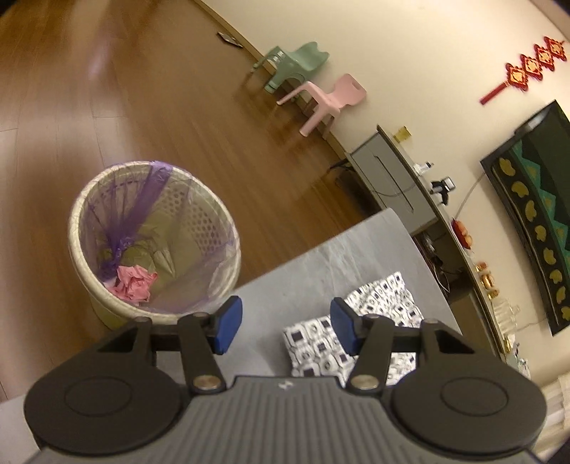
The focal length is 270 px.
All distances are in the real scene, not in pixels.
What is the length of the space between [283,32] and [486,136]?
1.851m

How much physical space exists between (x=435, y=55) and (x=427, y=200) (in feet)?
3.526

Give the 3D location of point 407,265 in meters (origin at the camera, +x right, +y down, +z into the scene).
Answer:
(0.213, 0.042, 0.440)

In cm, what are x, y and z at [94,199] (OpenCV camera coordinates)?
(-28.7, -6.3, 31.6)

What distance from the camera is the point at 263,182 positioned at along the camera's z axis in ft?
3.635

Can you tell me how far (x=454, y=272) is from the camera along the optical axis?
1509 mm

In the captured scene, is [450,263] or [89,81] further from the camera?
[450,263]

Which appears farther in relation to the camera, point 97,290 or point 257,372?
point 97,290

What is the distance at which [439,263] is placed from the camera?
153.8cm

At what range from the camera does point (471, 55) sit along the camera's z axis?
1.136 meters

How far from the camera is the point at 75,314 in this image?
0.414 m

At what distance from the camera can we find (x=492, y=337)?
4.058ft

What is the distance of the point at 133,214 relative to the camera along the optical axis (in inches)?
16.85

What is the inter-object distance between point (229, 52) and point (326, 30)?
810mm

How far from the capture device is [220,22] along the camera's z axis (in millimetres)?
2078

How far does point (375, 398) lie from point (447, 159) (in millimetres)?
1861

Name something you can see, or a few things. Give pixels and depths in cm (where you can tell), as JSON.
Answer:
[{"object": "green chair", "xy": [296, 64], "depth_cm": 162.9}, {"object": "pink chair", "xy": [328, 100], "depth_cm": 164.5}, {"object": "wall screen", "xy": [534, 214]}, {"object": "low grey cabinet", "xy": [392, 178], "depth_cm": 143.4}, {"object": "lined waste basket", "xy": [153, 243], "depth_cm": 49.2}]

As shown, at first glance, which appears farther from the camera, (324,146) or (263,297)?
(324,146)
